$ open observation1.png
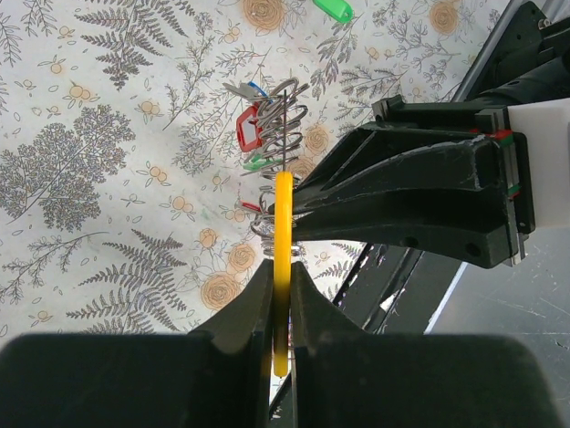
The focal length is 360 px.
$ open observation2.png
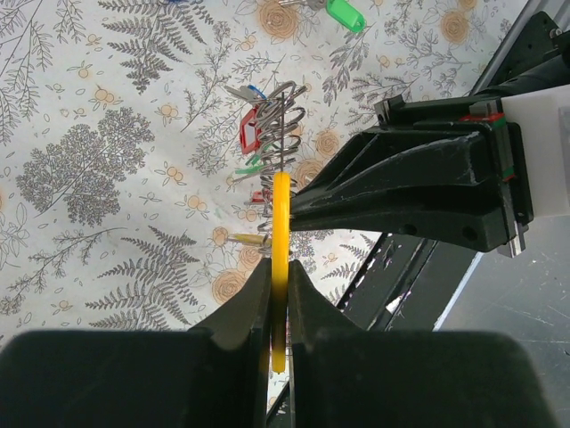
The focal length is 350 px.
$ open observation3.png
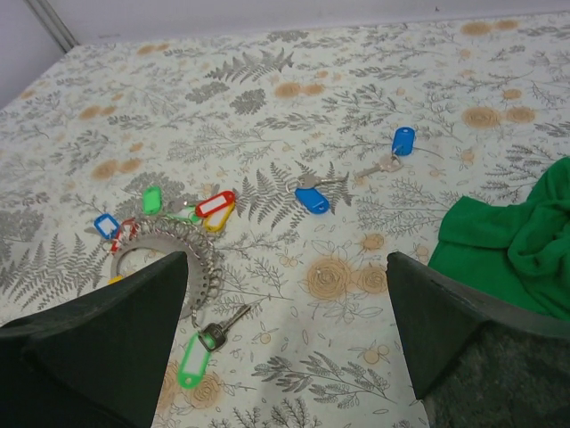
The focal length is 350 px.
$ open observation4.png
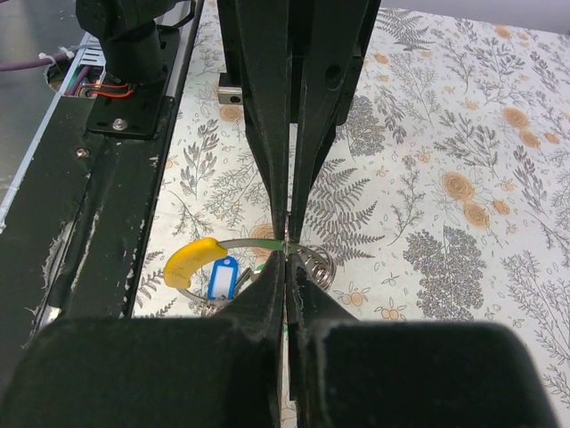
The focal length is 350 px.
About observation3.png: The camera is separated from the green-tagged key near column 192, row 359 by 30.1 centimeters.
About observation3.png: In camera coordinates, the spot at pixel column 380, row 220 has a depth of 34.6 centimeters.
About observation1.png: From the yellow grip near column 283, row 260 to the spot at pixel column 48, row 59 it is 32.0 centimeters.
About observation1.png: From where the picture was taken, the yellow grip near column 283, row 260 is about 11.8 centimeters away.
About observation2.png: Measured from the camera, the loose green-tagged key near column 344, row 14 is 37.9 centimeters away.
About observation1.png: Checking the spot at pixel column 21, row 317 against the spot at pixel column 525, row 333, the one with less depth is the spot at pixel column 21, row 317.
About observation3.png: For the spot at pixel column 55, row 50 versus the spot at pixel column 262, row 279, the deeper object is the spot at pixel column 55, row 50.
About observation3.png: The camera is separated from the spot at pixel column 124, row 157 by 50.1 centimeters.
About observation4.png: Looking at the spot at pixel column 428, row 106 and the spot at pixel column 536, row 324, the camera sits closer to the spot at pixel column 536, row 324.
